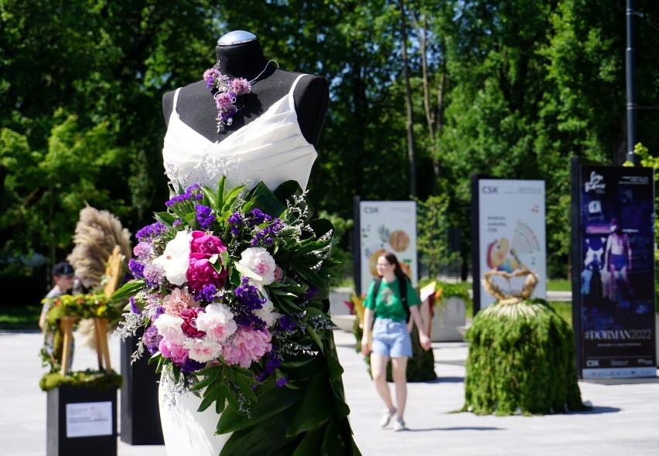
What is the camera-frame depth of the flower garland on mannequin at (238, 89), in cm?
349.4
